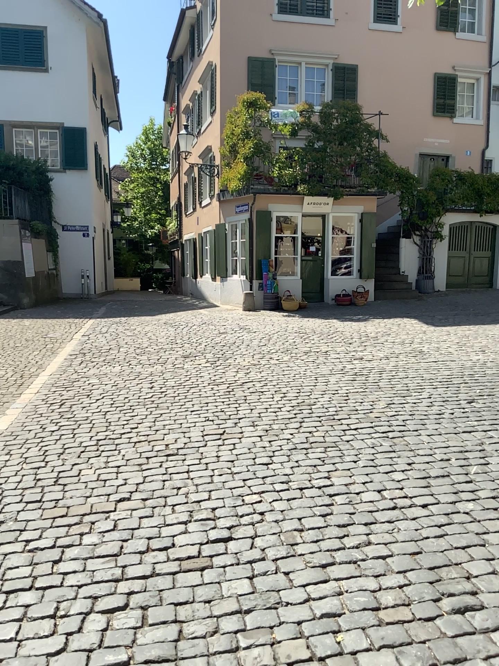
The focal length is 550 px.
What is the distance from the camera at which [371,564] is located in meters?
2.75

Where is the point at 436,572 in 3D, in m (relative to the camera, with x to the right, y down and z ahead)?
(0.90, 1.16, 2.67)

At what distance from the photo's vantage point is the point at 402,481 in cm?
367

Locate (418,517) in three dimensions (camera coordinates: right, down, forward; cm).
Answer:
(97, 108, 320)

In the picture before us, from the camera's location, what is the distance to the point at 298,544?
2.96m

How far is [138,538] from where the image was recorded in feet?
10.1

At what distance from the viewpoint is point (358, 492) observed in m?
3.56

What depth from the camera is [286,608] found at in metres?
2.44

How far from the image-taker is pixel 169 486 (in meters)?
3.80

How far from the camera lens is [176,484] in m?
3.83

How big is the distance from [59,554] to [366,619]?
161cm

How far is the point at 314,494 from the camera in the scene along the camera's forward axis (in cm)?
354

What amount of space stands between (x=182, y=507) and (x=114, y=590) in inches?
34.8

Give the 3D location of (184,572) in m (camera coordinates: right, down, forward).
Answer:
(-0.33, 1.19, 2.74)
